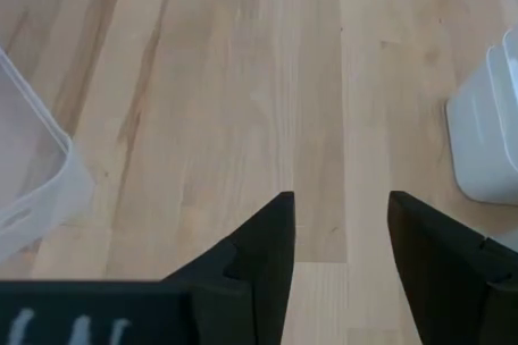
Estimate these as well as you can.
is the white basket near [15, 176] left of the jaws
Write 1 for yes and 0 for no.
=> 1
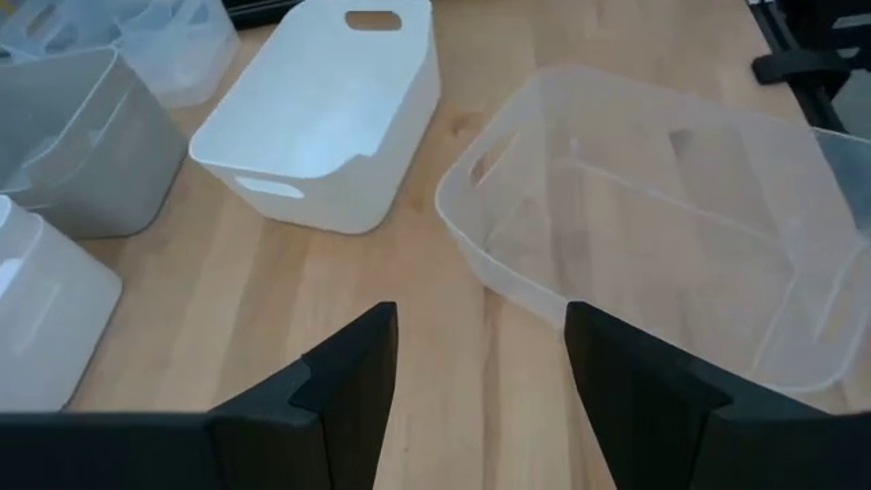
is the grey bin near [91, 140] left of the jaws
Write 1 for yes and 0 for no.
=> 1
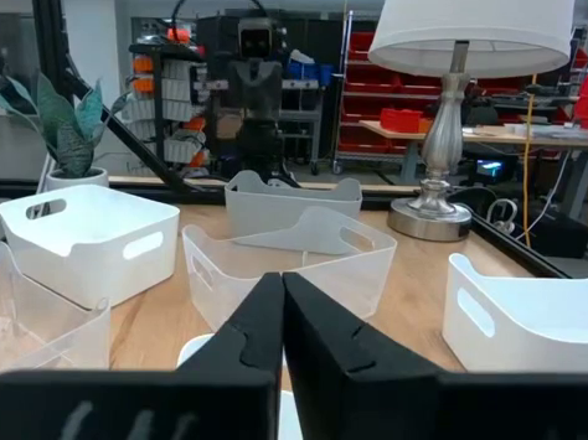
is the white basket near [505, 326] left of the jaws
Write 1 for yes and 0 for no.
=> 0
